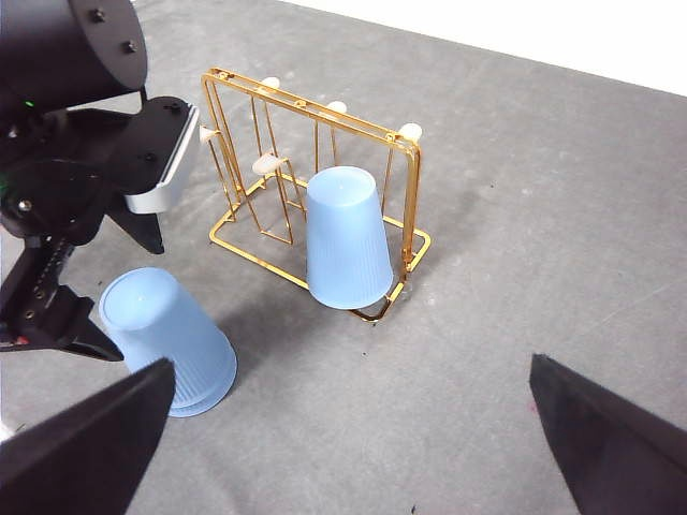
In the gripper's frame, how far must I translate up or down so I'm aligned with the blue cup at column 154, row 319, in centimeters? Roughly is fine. 9 centimetres down
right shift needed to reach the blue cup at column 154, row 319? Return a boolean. false
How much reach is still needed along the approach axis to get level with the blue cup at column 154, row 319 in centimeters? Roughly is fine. approx. 20 centimetres
